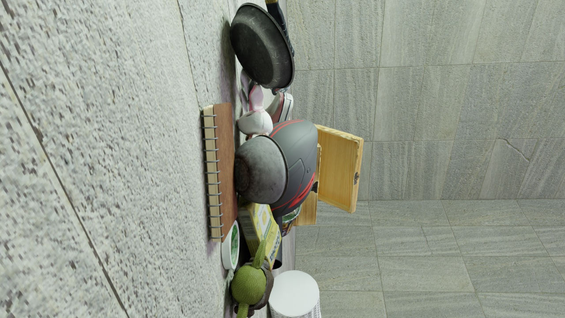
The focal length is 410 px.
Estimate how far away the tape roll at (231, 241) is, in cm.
79.1
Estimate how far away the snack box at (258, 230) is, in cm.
92.2
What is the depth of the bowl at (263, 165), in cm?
81.3
